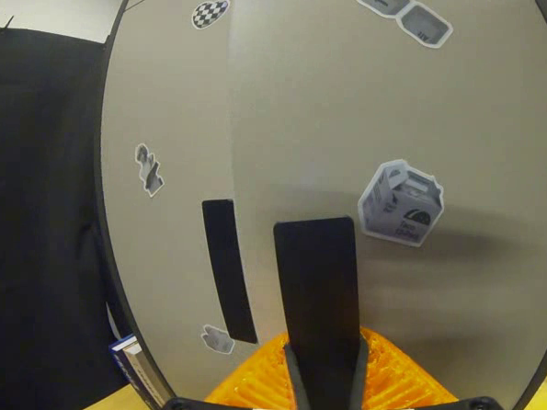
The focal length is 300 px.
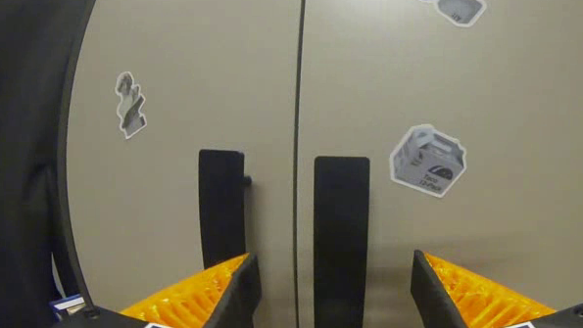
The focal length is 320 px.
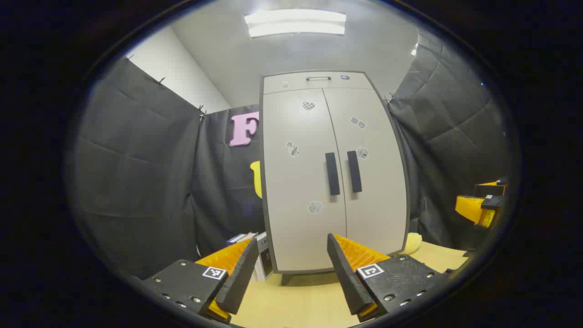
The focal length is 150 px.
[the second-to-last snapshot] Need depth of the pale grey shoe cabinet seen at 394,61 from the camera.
Maybe 171 mm.
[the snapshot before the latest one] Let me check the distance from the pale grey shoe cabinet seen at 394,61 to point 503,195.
Roughly 114 mm in a straight line.
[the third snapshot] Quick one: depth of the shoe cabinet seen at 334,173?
Close to 416 mm.
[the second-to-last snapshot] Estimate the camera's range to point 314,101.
Roughly 186 mm from the viewpoint.
